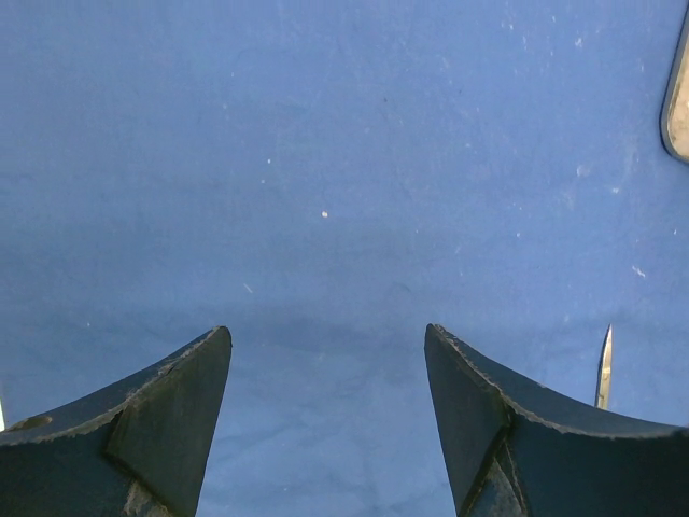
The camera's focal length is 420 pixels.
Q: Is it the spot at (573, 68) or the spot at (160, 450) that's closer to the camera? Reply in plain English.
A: In the comparison between the spot at (573, 68) and the spot at (160, 450), the closer to the camera is the spot at (160, 450).
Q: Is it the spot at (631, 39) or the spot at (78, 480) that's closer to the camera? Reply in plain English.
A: In the comparison between the spot at (631, 39) and the spot at (78, 480), the closer to the camera is the spot at (78, 480).
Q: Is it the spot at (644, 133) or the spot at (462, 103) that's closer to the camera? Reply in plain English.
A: In the comparison between the spot at (644, 133) and the spot at (462, 103), the closer to the camera is the spot at (462, 103).
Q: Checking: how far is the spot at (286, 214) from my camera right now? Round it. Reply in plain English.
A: The z-distance from the camera to the spot at (286, 214) is 0.27 m.
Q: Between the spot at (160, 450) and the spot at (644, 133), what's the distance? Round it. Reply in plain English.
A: As the crow flies, the spot at (160, 450) to the spot at (644, 133) is 0.41 m.
